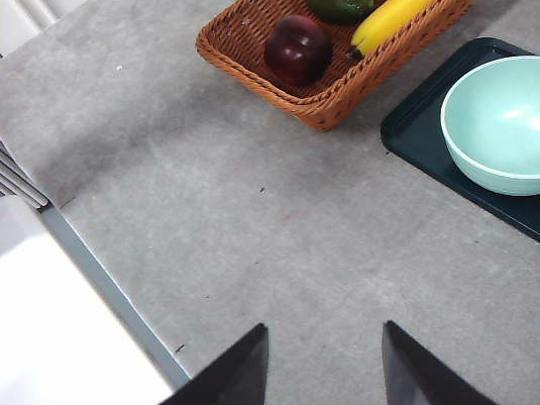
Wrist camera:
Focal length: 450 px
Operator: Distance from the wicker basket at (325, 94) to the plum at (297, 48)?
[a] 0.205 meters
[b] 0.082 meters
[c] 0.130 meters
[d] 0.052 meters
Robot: [b]
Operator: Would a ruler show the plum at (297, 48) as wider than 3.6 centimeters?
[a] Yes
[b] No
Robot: [a]
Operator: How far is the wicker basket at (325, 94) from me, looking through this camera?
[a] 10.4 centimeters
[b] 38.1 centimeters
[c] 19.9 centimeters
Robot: [b]
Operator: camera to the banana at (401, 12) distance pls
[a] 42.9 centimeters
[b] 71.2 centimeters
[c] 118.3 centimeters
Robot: [a]
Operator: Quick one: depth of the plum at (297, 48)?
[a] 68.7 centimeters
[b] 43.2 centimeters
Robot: [b]
